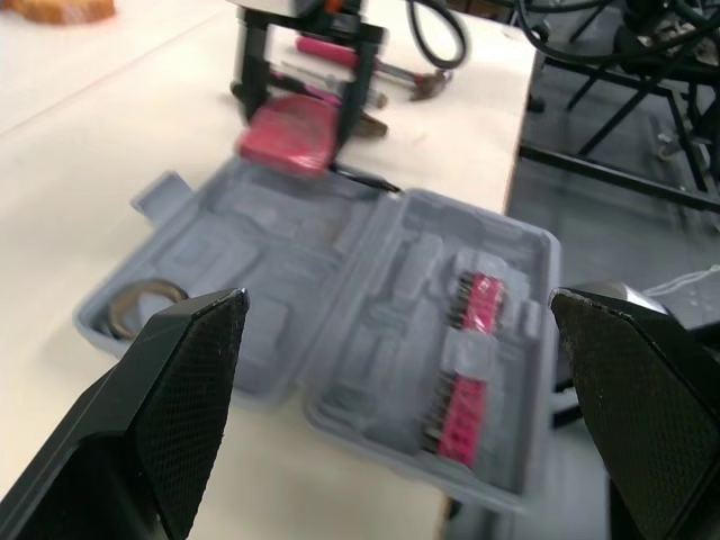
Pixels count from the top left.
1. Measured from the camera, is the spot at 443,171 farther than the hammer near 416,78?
No
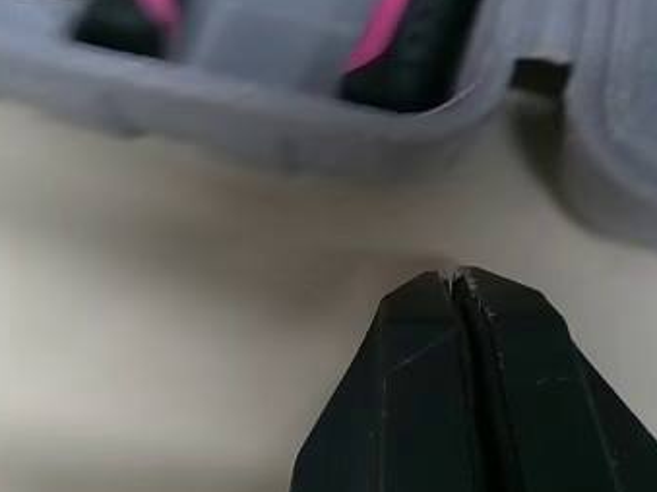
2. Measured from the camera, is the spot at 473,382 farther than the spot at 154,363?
No
